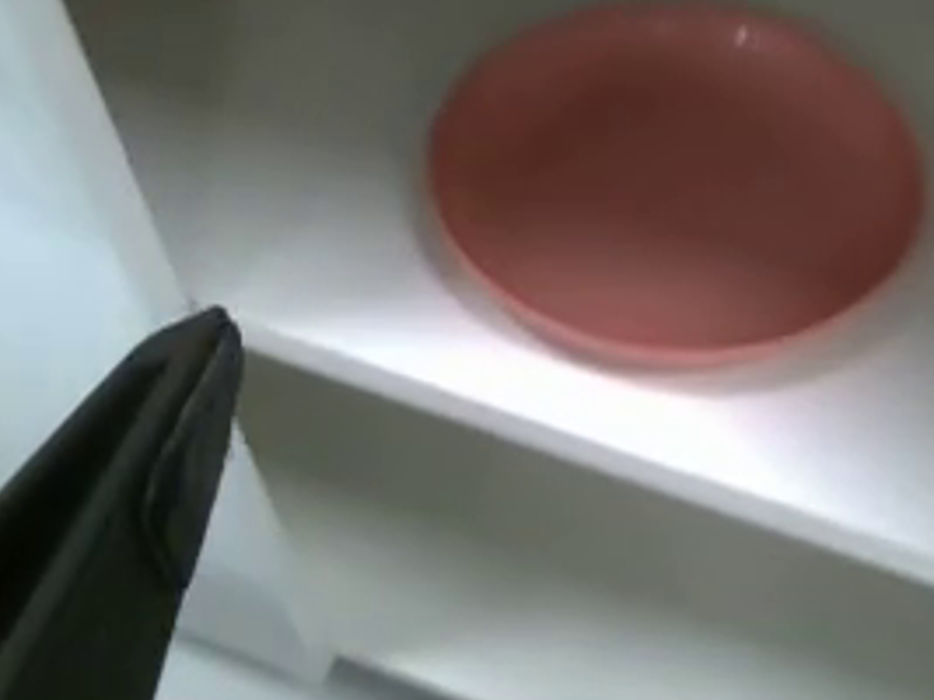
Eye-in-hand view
need width of the red plate
156 millimeters
How far away from the viewer does the red plate sit?
377 millimeters
